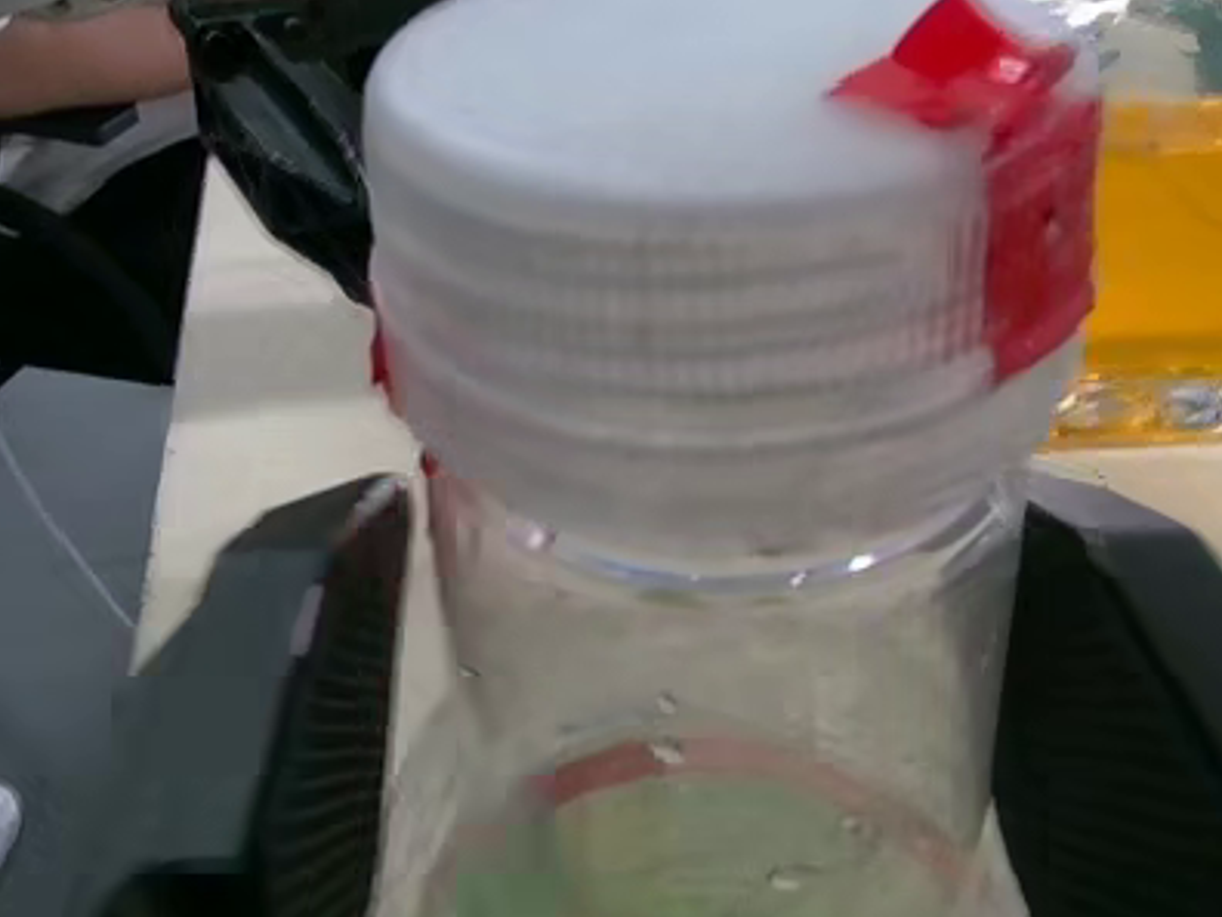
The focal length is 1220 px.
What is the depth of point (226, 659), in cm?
6.7
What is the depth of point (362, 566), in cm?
8.2
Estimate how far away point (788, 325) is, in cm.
5.9
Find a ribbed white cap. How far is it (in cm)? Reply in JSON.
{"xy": [683, 282], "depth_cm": 5.9}
